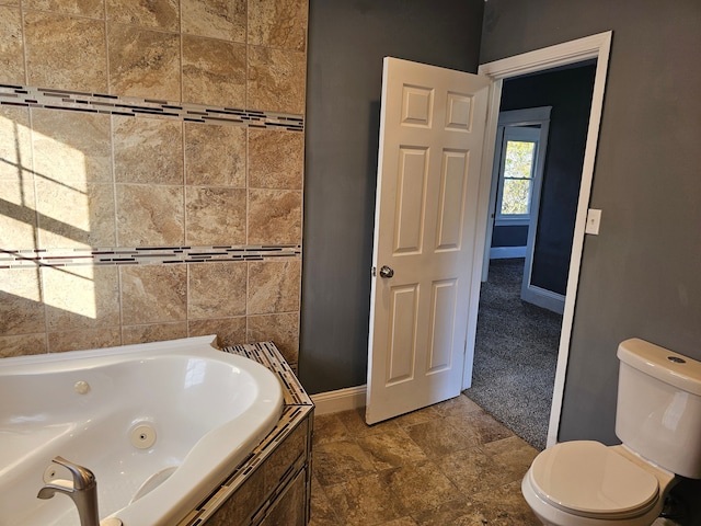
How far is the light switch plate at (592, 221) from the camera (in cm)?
203.6
